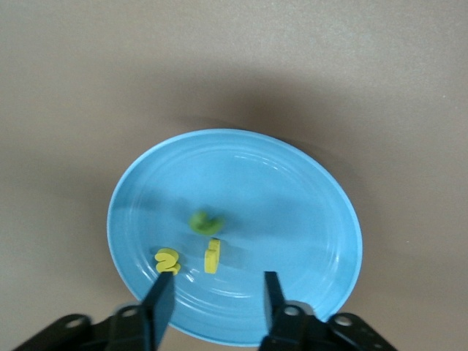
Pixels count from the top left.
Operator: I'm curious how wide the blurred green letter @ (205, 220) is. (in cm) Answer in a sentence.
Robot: To grasp the blurred green letter @ (205, 220), the gripper must open about 1.7 centimetres.
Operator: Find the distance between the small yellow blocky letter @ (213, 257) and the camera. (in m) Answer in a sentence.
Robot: The depth of the small yellow blocky letter @ (213, 257) is 0.228 metres.
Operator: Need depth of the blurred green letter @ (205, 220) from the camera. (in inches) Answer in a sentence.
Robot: The blurred green letter @ (205, 220) sits 9.2 inches from the camera.
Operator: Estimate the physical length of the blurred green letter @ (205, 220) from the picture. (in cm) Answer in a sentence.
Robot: End to end, the blurred green letter @ (205, 220) spans about 2.7 centimetres.
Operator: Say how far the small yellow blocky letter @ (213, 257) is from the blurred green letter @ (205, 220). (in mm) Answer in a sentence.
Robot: The straight-line distance between the small yellow blocky letter @ (213, 257) and the blurred green letter @ (205, 220) is 30 millimetres.
